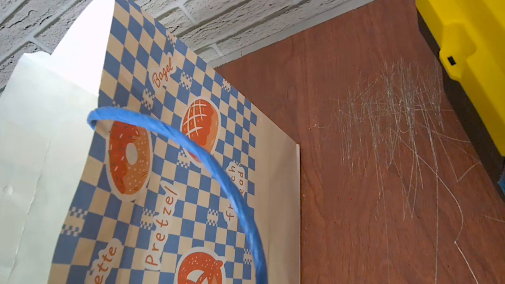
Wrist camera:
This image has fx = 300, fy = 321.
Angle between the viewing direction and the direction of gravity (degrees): 40
